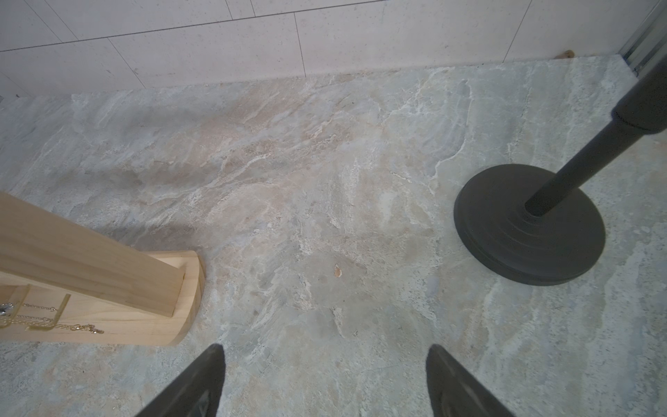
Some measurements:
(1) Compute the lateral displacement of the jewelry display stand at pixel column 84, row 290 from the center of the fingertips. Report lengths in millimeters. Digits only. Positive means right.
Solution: -157
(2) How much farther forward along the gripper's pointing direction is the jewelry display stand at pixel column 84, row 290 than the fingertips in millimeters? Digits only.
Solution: 54
